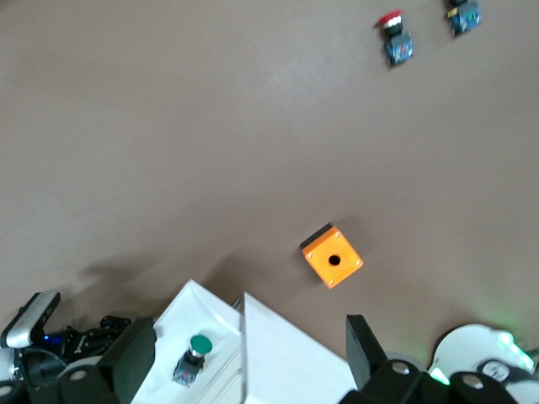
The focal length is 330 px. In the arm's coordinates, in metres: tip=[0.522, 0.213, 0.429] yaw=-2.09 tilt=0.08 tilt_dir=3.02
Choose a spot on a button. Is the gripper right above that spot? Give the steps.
Button: at (196, 353)
Spot straight below the gripper: (256, 192)
Gap right in the image ~ -0.105 m
Gap up in the image ~ -0.256 m
Image right, in the arm's axes = (cos(yaw), sin(yaw)) = (cos(-2.09), sin(-2.09)) = (-0.496, -0.868)
Image up, in the arm's axes = (-sin(yaw), cos(yaw)) = (0.868, -0.496)
Move = gap right * image right + gap up * image up = -0.105 * (-0.496, -0.868) + (-0.256) * (0.868, -0.496) = (-0.170, 0.218) m
Target = tip + move = (0.522, 0.213) + (-0.170, 0.218) = (0.352, 0.431) m
Length of the move = sqrt((-0.170)**2 + 0.218**2) = 0.276 m
Lined up (within 0.02 m)? 0.276 >= 0.02, so no
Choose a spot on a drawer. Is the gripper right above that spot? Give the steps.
Drawer: at (172, 325)
Spot straight below the gripper: (256, 192)
Gap right in the image ~ -0.143 m
Gap up in the image ~ -0.206 m
Image right, in the arm's axes = (cos(yaw), sin(yaw)) = (cos(-2.09), sin(-2.09)) = (-0.496, -0.868)
Image up, in the arm's axes = (-sin(yaw), cos(yaw)) = (0.868, -0.496)
Move = gap right * image right + gap up * image up = -0.143 * (-0.496, -0.868) + (-0.206) * (0.868, -0.496) = (-0.108, 0.226) m
Target = tip + move = (0.522, 0.213) + (-0.108, 0.226) = (0.414, 0.439) m
Length of the move = sqrt((-0.108)**2 + 0.226**2) = 0.250 m
Lined up (within 0.02 m)? 0.250 >= 0.02, so no
